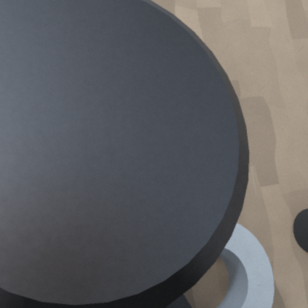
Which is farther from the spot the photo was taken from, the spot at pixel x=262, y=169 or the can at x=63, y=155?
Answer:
the spot at pixel x=262, y=169
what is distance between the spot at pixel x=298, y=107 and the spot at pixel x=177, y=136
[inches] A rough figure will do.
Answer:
8 inches
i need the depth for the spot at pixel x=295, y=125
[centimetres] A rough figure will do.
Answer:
23 centimetres
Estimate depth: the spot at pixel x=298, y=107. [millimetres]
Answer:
230 millimetres
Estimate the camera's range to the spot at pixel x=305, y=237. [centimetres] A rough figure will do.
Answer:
20 centimetres
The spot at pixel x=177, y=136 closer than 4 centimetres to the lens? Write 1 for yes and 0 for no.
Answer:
0
